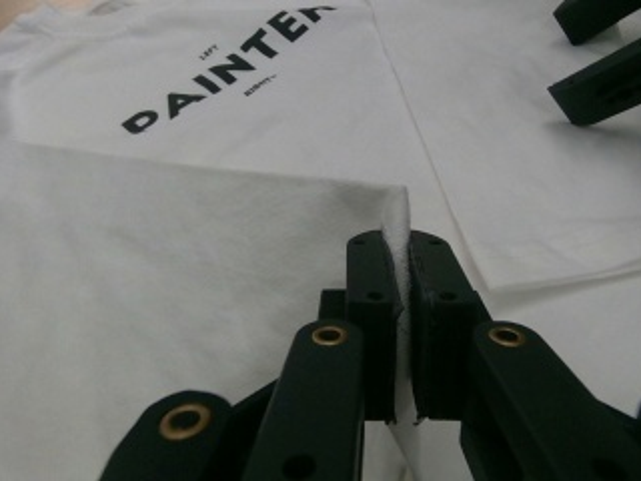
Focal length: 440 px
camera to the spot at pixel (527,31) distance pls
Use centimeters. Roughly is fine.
about 23 centimeters

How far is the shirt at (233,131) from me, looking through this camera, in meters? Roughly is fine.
about 0.23 meters

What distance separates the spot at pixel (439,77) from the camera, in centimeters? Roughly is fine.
about 22 centimeters

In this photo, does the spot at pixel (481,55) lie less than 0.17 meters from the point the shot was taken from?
no

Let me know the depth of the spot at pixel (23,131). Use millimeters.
about 260 millimeters

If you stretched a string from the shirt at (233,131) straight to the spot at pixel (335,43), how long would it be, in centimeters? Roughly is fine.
about 9 centimeters

